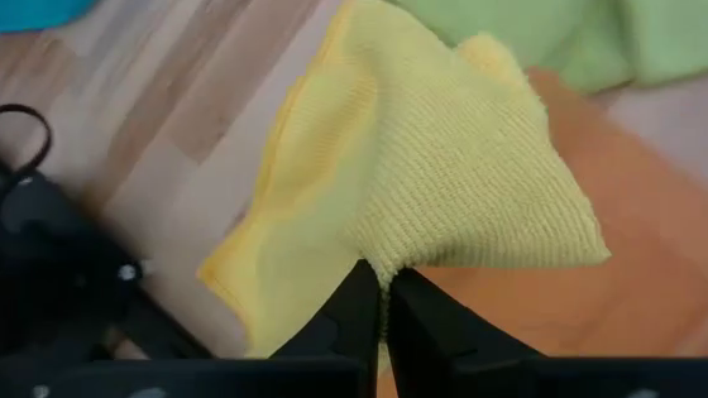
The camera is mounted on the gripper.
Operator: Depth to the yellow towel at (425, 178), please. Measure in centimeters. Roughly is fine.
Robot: 10
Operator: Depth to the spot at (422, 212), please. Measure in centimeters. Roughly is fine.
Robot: 10
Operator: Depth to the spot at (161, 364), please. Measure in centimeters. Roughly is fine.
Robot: 3
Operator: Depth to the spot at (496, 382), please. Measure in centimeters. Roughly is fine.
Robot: 4
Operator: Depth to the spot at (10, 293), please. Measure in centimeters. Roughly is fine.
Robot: 23
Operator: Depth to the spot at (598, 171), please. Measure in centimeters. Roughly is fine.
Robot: 26
